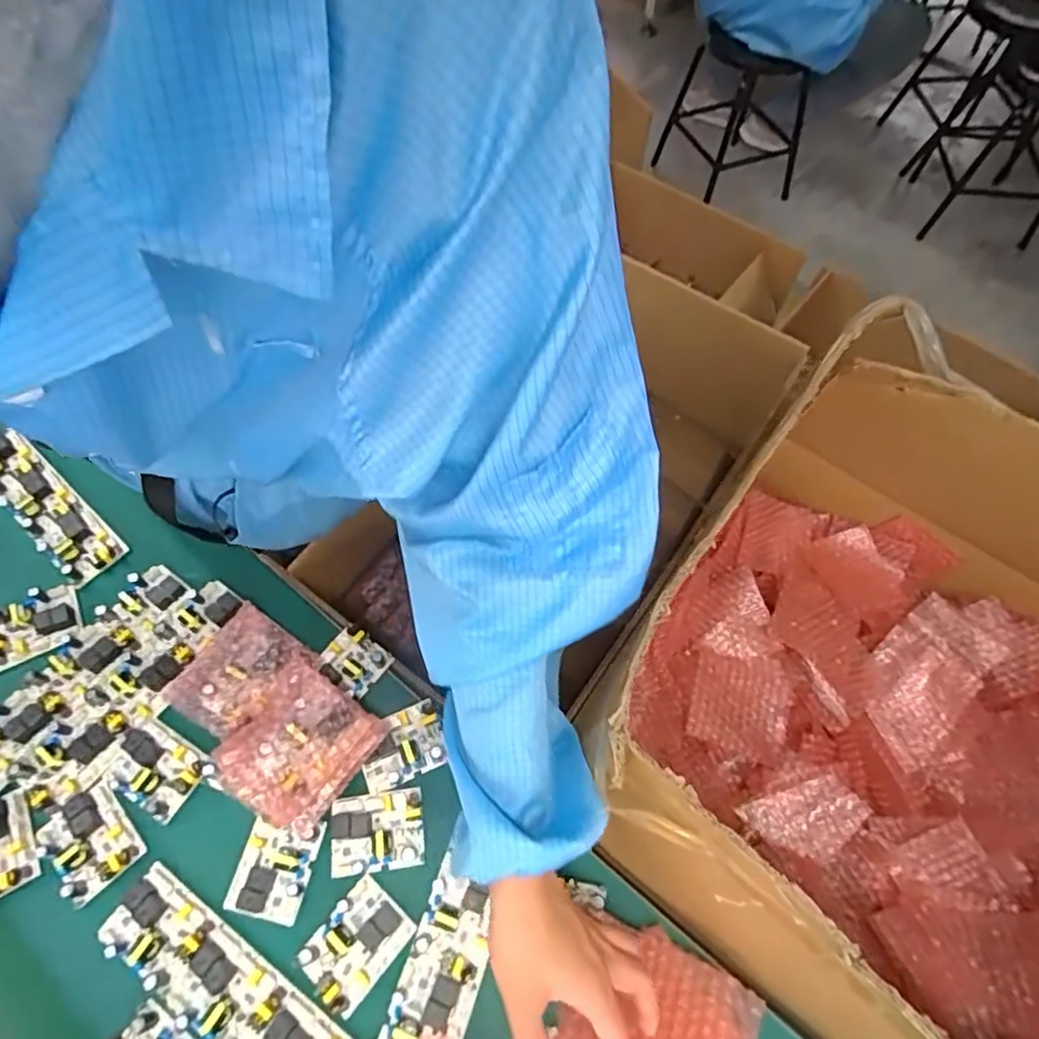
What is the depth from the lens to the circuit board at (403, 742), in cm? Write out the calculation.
Edge pixels: (361, 770), (443, 734)
Real size across the view ~ 8.4 cm
Size in the image = sqrt((443 - 361)**2 + (770 - 734)**2) = 90 px
Focal length ~ 620 px
Distance from the camera = focal length * real size / size in the image = 620 * 8.4 / 90 = 57.9 cm
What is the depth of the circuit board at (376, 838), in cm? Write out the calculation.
Edge pixels: (329, 832), (424, 832)
Real size across the view ~ 8.3 cm
Size in the image = 424 - 329 = 95 px
Distance from the camera = focal length * real size / size in the image = 620 * 8.3 / 95 = 54.2 cm
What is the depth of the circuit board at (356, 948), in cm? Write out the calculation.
Edge pixels: (395, 901), (317, 1000)
Real size across the view ~ 10.2 cm
Size in the image = sqrt((395 - 317)**2 + (1000 - 901)**2) = 126 px
Distance from the camera = focal length * real size / size in the image = 620 * 10.2 / 126 = 50.2 cm
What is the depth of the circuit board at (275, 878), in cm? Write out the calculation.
Edge pixels: (321, 821), (286, 927)
Real size across the view ~ 9.6 cm
Size in the image = sqrt((321 - 286)**2 + (927 - 821)**2) = 112 px
Distance from the camera = focal length * real size / size in the image = 620 * 9.6 / 112 = 53.1 cm
